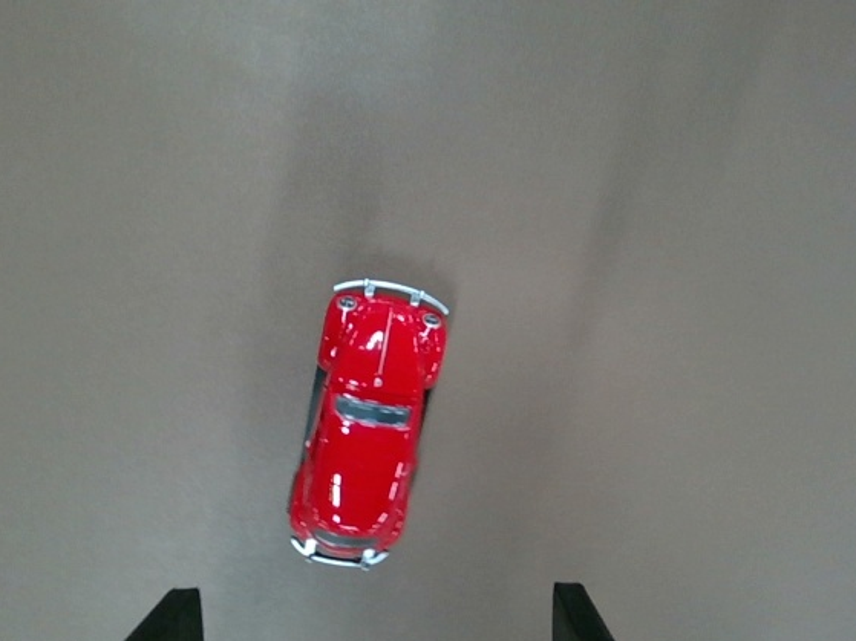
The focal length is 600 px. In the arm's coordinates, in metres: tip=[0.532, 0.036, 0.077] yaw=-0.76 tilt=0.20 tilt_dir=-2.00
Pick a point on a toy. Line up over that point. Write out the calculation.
Toy: pixel (368, 444)
Where the gripper would land: (379, 500)
Error right in the image ≈ -0.003 m
Error up in the image ≈ 0.023 m
Image right, in the arm's axes = (cos(yaw), sin(yaw)) = (cos(-0.76), sin(-0.76)) = (0.725, -0.689)
Image up, in the arm's axes = (-sin(yaw), cos(yaw)) = (0.689, 0.725)
Move = error right × image right + error up × image up = -0.003 × (0.725, -0.689) + 0.023 × (0.689, 0.725) = (0.014, 0.019) m
Target = tip + move = (0.532, 0.036) + (0.014, 0.019) = (0.546, 0.055) m
Distance to move = √(0.014² + 0.019²) = 0.024 m
Lined up before moving (within 0.02 m)? 0.024 ≥ 0.02, so no
